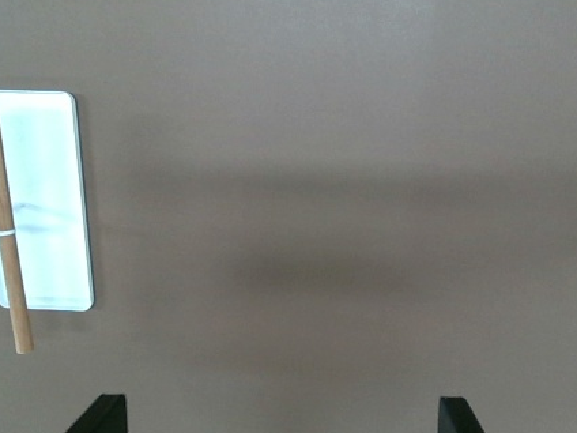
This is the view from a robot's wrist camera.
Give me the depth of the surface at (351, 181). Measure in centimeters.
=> approximately 54.1 cm
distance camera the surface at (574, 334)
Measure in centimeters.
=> approximately 56.5 cm
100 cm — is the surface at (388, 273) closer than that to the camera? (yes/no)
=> yes
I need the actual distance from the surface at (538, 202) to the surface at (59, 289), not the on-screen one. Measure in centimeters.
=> approximately 52.6 cm
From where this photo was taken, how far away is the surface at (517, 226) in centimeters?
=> approximately 53.8 cm
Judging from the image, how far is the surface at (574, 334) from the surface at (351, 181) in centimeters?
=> approximately 30.2 cm
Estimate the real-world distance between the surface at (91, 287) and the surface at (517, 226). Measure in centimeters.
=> approximately 46.7 cm
